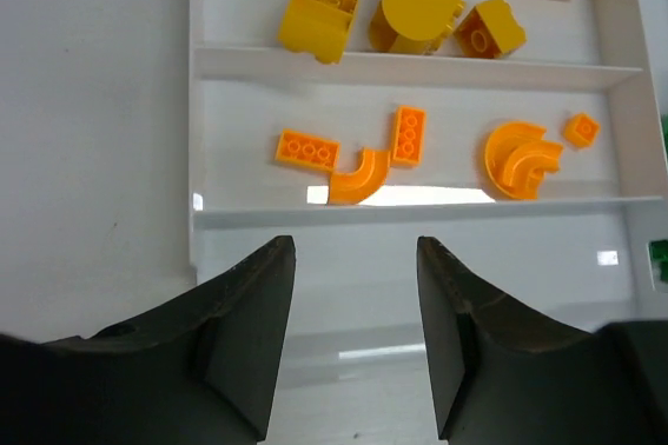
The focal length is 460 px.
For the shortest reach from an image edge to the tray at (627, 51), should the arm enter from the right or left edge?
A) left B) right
B) right
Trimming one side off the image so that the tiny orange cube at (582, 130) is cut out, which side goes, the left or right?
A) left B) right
B) right
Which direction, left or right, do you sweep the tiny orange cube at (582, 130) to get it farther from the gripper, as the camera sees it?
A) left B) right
B) right
